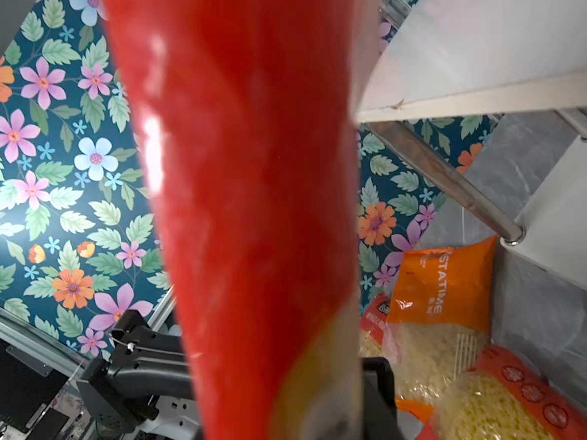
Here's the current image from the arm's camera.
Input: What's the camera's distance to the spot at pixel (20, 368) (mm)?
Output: It's about 850 mm away.
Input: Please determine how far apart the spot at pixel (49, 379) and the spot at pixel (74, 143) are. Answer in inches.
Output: That's roughly 23 in.
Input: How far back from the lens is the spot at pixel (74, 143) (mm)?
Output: I'd say 715 mm.
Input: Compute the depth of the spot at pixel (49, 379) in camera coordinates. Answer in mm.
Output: 877 mm or so.
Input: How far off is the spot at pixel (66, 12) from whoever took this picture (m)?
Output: Approximately 0.66 m.
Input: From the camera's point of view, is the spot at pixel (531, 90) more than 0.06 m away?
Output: Yes
